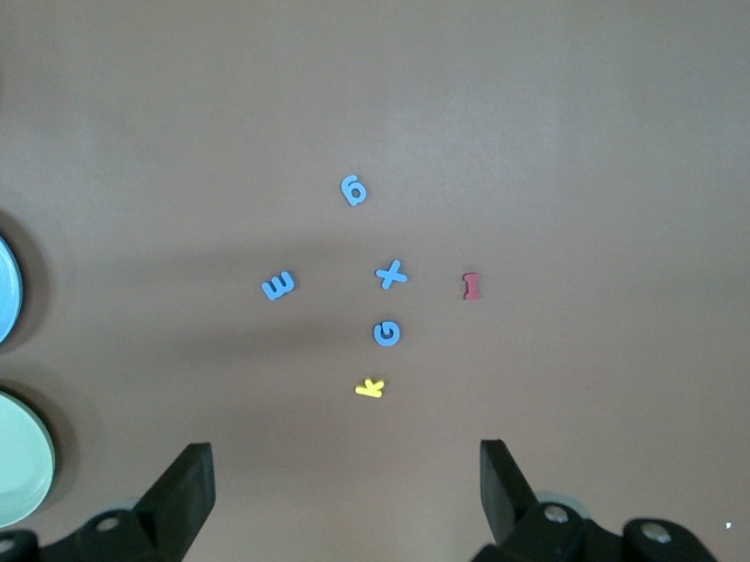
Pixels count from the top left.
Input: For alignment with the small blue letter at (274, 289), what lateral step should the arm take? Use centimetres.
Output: left: 11.0 centimetres
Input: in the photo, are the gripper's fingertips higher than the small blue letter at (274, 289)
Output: no
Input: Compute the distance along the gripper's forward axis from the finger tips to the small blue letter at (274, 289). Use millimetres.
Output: ~392 millimetres
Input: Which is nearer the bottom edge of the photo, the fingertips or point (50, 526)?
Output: point (50, 526)
